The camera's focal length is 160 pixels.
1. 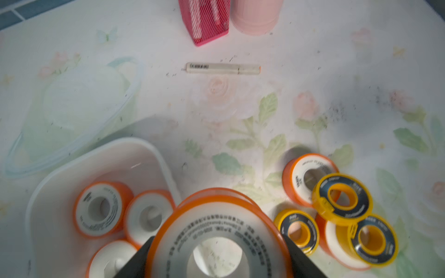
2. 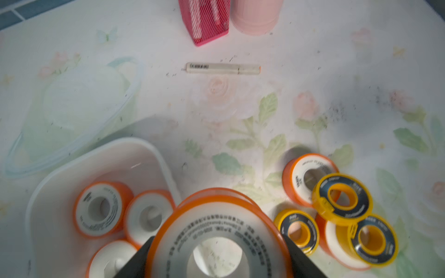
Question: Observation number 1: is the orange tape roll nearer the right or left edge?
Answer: Left.

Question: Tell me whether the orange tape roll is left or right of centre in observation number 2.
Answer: Left.

